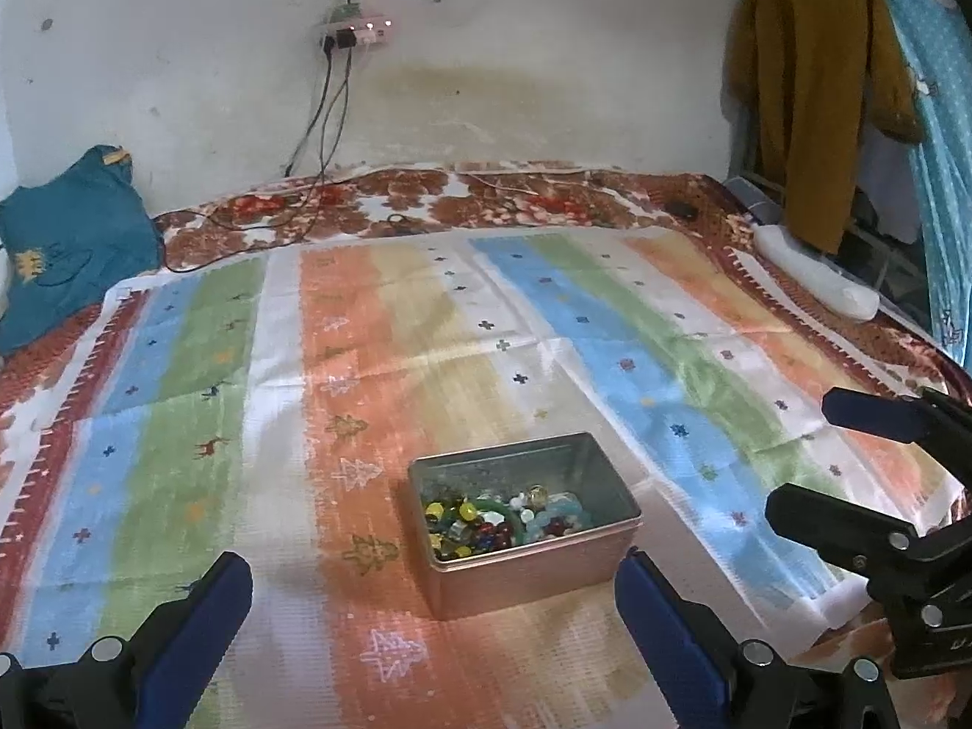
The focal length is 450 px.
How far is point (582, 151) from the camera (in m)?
1.03
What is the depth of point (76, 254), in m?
0.66
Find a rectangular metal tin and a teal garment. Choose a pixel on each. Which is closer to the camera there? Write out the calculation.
Rectangular metal tin: pixel (609, 487), depth ≈ 30.3 cm
Teal garment: pixel (72, 241), depth ≈ 67.7 cm
Comparison: 30.3 < 67.7
Closer: rectangular metal tin
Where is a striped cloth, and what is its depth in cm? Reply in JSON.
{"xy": [167, 426], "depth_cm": 42.3}
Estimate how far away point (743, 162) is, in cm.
101.5
